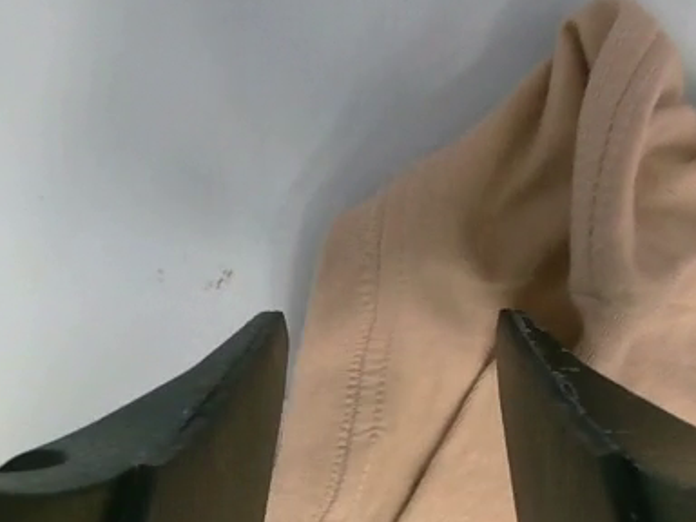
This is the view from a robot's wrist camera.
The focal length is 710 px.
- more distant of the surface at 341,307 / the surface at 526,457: The surface at 341,307.
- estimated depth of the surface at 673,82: 13.6 centimeters.
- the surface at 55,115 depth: 15.8 centimeters.
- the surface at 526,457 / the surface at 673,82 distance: 8.0 centimeters.
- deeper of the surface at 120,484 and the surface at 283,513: The surface at 283,513.
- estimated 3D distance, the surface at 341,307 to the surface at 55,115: 7.6 centimeters.
